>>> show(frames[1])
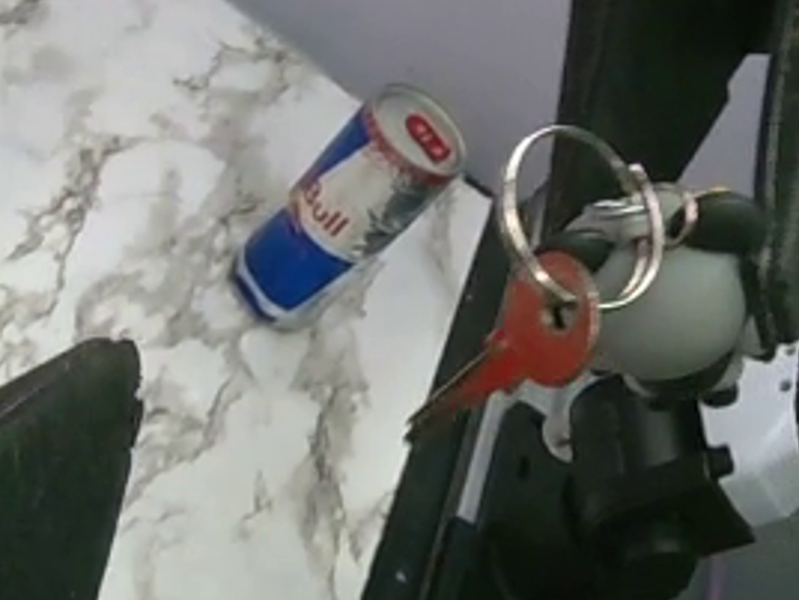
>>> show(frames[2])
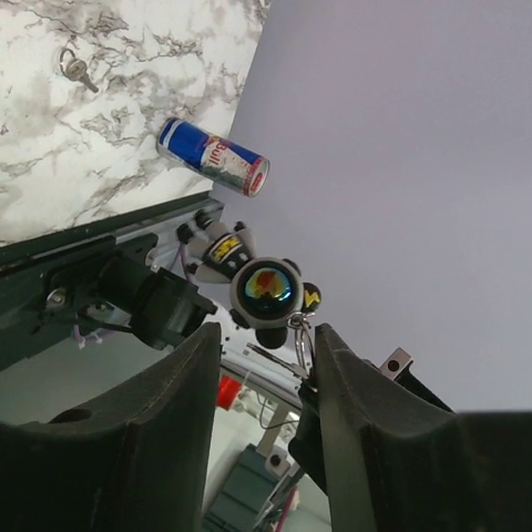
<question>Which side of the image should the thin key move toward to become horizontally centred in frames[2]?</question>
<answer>Right</answer>
